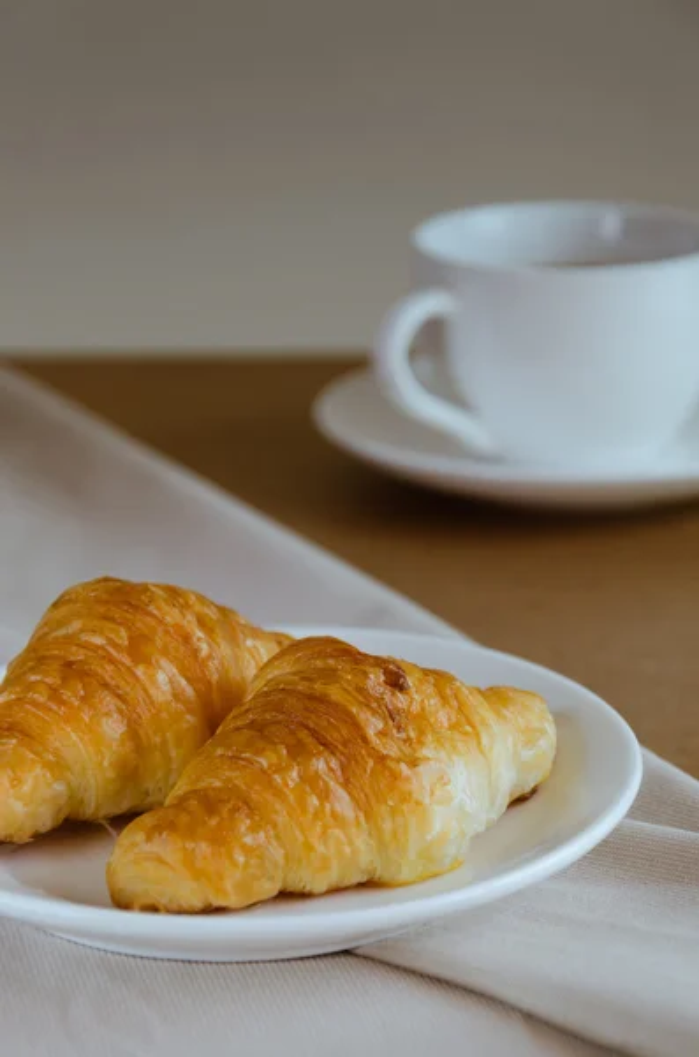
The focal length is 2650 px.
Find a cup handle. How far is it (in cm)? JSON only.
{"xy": [407, 379], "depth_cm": 82.6}
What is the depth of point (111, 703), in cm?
57.0
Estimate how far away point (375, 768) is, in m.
0.547
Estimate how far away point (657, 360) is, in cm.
80.9
